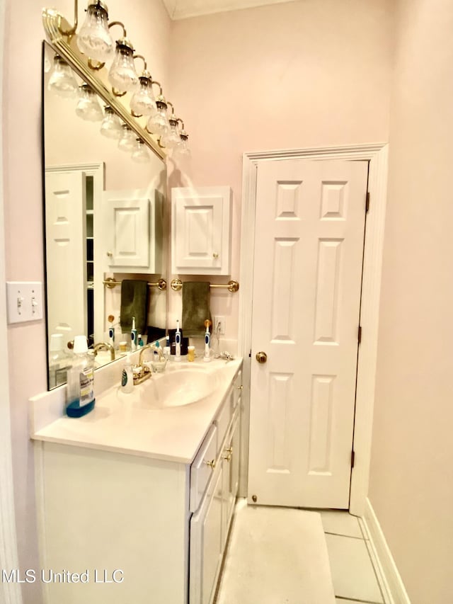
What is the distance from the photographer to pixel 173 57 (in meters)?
1.69

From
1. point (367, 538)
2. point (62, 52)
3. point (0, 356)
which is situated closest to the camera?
point (0, 356)

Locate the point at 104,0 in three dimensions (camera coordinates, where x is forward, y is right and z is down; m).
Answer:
(1.14, -0.52, -1.28)

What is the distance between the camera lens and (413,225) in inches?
46.3

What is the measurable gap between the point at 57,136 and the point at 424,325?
1494 millimetres

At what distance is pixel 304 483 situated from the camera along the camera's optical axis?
64.8 inches

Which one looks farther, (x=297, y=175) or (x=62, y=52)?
(x=297, y=175)

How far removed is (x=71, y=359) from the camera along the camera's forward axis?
1.00m

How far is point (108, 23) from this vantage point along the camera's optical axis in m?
1.00

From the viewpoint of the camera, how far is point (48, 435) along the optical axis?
817 mm

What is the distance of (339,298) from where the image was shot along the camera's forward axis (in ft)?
5.11

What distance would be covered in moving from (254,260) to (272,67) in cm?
114

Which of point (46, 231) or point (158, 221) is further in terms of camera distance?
point (158, 221)

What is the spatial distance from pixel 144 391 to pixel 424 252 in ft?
4.26

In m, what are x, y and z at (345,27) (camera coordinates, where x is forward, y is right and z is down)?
(1.50, 0.66, -1.53)

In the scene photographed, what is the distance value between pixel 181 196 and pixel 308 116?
871 mm

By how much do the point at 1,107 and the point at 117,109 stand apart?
59 cm

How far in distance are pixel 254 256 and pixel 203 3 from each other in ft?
4.98

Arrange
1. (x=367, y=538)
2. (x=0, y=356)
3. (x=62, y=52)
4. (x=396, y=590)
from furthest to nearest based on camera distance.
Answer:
(x=367, y=538)
(x=396, y=590)
(x=62, y=52)
(x=0, y=356)

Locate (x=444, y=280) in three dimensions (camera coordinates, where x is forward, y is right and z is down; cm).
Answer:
(93, 75, -7)

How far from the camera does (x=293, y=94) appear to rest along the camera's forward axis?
1576mm

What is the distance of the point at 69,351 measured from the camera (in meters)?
0.99

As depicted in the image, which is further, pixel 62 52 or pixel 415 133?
pixel 415 133
